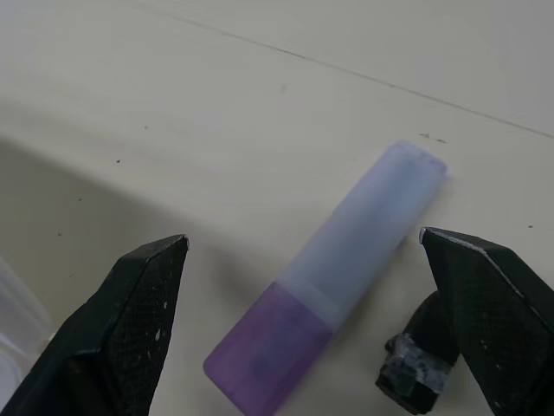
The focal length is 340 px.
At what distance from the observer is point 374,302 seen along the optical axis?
119mm

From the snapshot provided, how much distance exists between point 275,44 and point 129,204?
121 mm

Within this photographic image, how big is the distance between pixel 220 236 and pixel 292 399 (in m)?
0.063

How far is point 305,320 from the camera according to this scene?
11.0 centimetres

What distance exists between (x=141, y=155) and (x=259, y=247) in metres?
0.075

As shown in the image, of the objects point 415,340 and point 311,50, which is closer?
point 415,340

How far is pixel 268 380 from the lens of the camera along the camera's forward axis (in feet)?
0.339

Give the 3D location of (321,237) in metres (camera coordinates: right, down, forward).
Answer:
(0.018, 0.011, 0.127)

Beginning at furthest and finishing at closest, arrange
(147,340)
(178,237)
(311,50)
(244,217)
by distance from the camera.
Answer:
(311,50) > (244,217) > (178,237) > (147,340)

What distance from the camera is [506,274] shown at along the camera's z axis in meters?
0.067

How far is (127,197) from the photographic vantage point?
0.151 m

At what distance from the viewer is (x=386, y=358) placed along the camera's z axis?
0.359 feet

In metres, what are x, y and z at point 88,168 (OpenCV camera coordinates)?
(-0.086, -0.018, 0.159)

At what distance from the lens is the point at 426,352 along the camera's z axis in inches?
4.03

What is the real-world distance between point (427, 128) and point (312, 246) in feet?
0.275

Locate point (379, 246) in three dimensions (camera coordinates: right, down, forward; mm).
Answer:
(39, 14, 123)

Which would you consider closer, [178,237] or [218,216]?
[178,237]

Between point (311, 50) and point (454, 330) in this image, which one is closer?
point (454, 330)

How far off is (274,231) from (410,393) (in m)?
0.070

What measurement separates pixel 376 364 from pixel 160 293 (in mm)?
74

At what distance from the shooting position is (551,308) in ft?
0.197

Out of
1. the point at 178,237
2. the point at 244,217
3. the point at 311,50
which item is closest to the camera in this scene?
the point at 178,237

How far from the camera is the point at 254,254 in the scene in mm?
130
